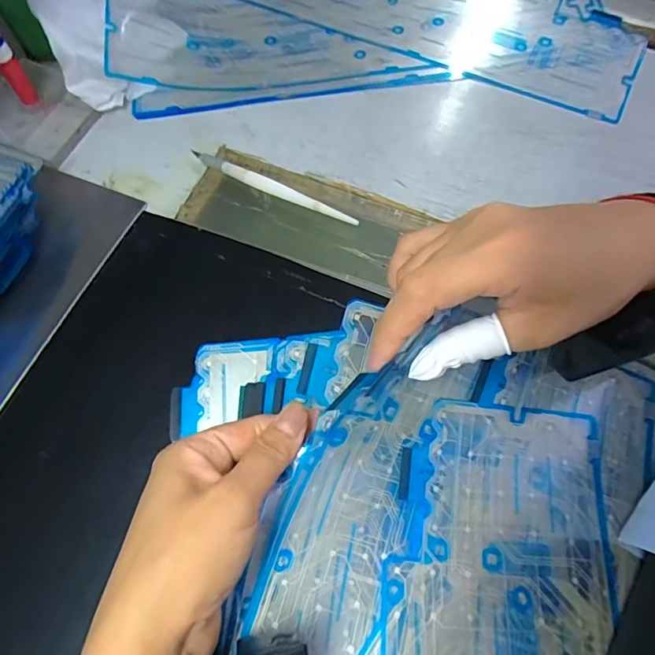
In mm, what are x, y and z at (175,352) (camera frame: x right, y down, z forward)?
(-100, 16, 314)

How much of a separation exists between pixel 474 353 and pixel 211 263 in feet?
0.647

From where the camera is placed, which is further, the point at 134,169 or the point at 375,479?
the point at 134,169

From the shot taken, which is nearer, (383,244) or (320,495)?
(320,495)

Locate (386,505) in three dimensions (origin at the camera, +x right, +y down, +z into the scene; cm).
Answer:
(3.1, 9.1, 24.7)

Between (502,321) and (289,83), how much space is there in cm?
30.2

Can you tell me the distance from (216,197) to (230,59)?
14.5 centimetres

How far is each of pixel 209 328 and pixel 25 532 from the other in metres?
0.153

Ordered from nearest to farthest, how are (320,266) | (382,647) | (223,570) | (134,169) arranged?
(223,570) < (382,647) < (320,266) < (134,169)

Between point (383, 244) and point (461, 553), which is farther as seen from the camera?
point (383, 244)

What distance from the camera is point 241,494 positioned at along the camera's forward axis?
0.643ft

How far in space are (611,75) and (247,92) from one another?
0.998ft

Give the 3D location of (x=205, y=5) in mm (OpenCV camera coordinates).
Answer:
(-111, -295, 439)

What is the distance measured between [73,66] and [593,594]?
0.487 m

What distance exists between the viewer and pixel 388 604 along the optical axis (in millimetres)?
233

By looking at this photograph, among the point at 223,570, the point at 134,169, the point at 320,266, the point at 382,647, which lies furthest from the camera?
the point at 134,169

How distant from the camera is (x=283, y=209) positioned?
0.353 m

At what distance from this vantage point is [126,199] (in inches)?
14.22

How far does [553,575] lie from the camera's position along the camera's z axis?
24.7cm

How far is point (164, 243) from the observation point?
344mm

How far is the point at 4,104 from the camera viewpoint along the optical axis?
1.290ft

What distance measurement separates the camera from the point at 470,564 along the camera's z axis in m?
0.243

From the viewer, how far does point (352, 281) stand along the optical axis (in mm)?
326
